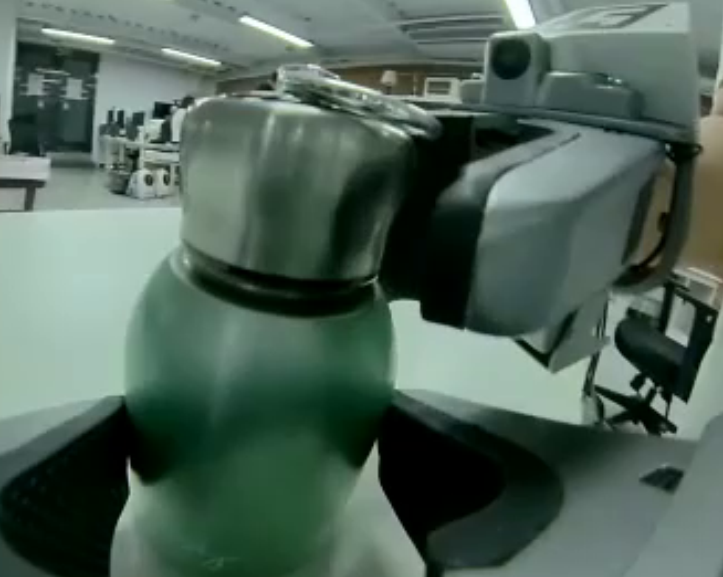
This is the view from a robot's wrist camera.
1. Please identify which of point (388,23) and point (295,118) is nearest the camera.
point (295,118)
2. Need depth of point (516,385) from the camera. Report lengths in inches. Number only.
10.3
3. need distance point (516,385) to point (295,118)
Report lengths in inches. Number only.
10.5
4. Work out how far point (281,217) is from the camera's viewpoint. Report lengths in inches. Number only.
2.5
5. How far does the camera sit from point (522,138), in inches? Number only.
4.4
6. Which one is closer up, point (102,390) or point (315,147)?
point (315,147)
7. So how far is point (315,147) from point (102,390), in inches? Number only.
6.6
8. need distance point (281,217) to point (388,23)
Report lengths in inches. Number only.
178.0
